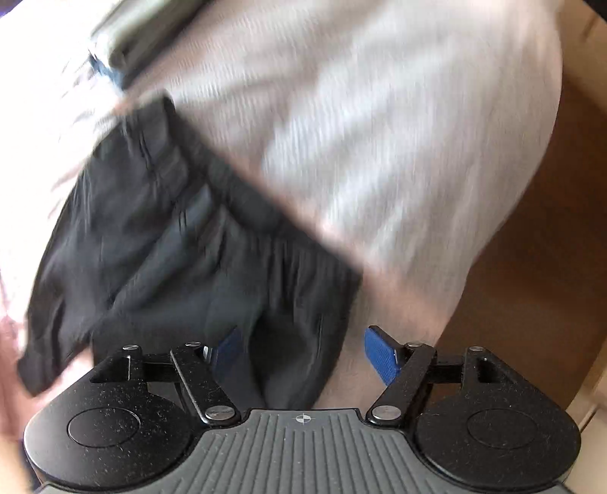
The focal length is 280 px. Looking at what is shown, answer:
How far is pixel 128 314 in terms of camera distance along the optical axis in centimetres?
26.6

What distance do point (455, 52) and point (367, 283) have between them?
25.7 centimetres

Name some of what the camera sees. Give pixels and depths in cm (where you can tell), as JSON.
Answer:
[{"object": "elastic waistband", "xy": [256, 211], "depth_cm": 25.2}, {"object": "grey herringbone blanket", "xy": [379, 113], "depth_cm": 22.4}, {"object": "brown floor", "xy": [538, 227]}]

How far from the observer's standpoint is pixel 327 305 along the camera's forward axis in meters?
0.217

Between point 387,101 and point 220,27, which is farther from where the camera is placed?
point 220,27

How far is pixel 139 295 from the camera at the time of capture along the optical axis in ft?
0.861

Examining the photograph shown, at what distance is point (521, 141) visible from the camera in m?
0.195

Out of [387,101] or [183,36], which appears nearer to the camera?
[387,101]

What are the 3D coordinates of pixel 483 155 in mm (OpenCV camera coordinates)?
(162, -91, 197)

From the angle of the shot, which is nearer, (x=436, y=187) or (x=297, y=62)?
(x=436, y=187)

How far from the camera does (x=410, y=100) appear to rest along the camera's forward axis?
0.212 metres

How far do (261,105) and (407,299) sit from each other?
0.244m

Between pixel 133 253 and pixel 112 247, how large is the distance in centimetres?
4.4

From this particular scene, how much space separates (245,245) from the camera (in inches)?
9.10

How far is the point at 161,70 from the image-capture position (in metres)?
0.333

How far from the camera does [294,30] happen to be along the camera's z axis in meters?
0.261

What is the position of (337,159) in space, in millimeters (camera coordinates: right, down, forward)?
(34, -89, 241)

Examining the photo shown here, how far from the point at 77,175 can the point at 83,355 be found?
1.038 feet
